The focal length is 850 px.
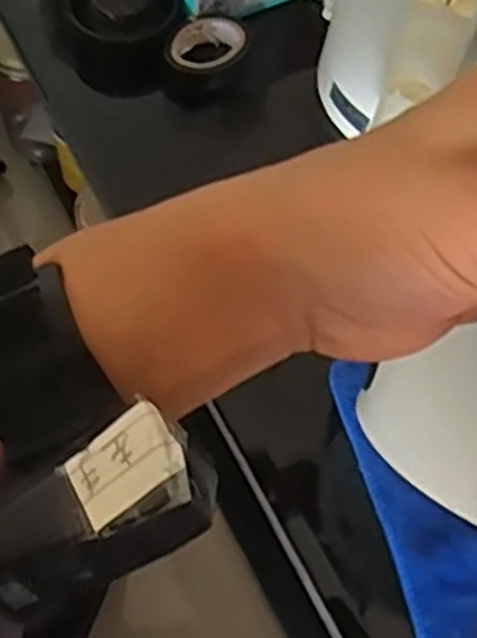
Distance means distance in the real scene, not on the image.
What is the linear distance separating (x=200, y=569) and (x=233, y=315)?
1133 millimetres

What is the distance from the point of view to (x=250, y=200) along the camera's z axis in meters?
0.234

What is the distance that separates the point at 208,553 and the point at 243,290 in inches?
44.29

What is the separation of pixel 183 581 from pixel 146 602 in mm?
65

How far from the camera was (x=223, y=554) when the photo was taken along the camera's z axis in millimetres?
1301

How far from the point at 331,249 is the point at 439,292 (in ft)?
0.097

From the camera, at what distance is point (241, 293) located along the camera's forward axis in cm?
23.6

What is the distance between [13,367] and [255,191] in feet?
0.274

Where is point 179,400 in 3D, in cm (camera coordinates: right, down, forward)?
(-1.8, 2.4, 26.0)

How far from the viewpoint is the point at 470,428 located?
0.333 meters

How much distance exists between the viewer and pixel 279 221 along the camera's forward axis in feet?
0.755

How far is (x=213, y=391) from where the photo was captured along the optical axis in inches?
10.44

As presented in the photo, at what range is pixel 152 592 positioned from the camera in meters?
1.319

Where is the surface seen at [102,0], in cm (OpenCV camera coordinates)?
(-8.5, -20.0, 51.0)

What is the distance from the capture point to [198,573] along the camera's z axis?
1312 millimetres

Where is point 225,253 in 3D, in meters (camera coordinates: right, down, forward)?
(-0.004, -0.018, 0.232)

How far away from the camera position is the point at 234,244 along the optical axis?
0.759ft

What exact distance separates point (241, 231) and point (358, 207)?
3.2 centimetres
